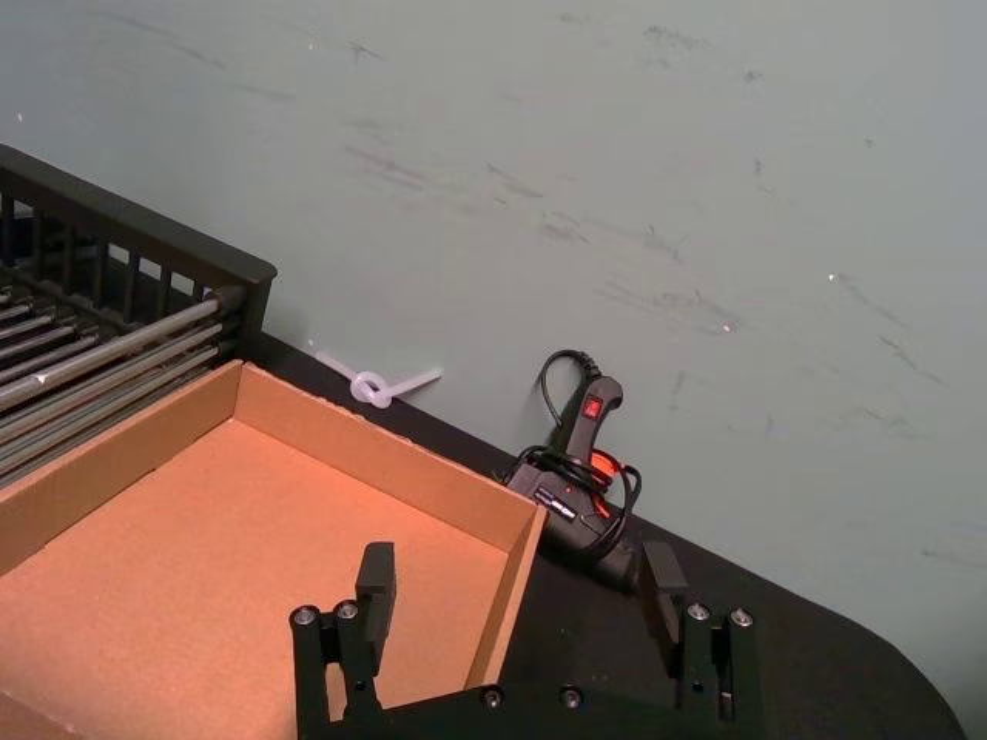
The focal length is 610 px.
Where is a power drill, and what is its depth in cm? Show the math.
Position in the image: (563, 474)
Endpoints: (570, 563), (578, 351)
Span in the image = sqrt((578 - 570)^2 + (563 - 351)^2) = 212 px
Real span: about 13.4 cm
Depth = focal length * real span / span in the image = 610 * 13.4 / 212 = 38.6 cm
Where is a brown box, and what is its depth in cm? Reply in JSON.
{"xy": [162, 551], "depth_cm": 27.4}
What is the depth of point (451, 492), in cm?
35.1
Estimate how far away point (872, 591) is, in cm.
40.3
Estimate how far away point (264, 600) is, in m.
0.271
